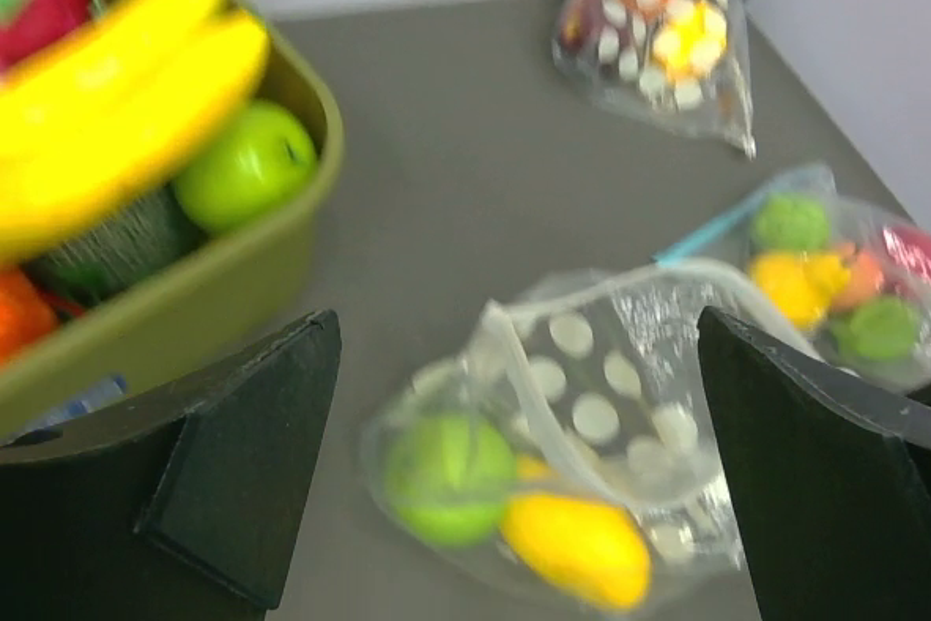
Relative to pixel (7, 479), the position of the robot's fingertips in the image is higher.
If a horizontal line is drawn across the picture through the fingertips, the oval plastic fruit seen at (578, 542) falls below it.
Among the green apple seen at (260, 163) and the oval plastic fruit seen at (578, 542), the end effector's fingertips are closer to the green apple.
